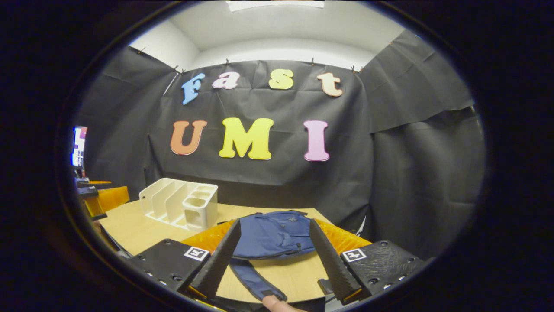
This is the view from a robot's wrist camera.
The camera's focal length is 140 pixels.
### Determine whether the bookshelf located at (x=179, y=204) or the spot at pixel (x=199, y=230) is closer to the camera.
The spot at pixel (x=199, y=230)

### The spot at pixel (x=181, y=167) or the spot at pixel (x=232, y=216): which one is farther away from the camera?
The spot at pixel (x=181, y=167)

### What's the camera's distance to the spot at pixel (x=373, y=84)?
Approx. 0.675 m

